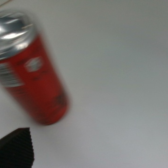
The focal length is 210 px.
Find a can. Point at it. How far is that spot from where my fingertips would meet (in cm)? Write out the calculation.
Where the fingertips would meet: at (123, 142), depth ≈ 11.9 cm
Can: at (30, 75), depth ≈ 20.8 cm
Ahead = object depth - fingertip depth = 20.8 - 11.9 = 8.9 cm
Right of the fingertips ≈ -8.6 cm
Down from the fingertips ≈ -4.2 cm
Total distance = sqrt(ahead^2 + right^2 + down^2) = sqrt(8.9^2 + (-8.6)^2 + (-4.2)^2) = 13.1 cm
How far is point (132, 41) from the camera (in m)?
0.361
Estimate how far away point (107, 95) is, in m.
0.300
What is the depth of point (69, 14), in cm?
40.2
